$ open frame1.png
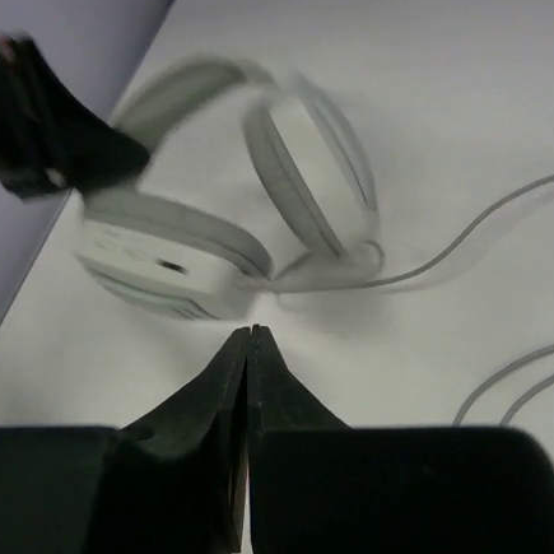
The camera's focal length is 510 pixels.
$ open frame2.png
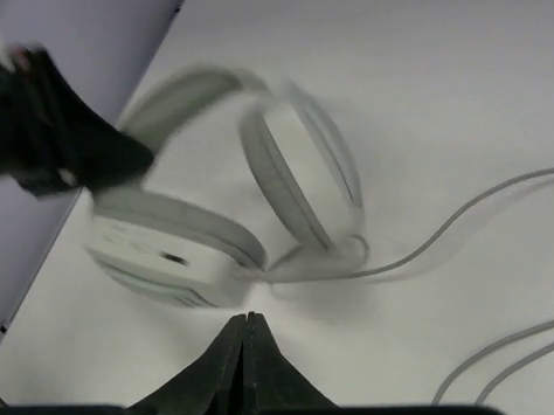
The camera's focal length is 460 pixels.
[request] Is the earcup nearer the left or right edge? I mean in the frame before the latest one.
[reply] Left
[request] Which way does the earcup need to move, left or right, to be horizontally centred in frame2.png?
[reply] Right
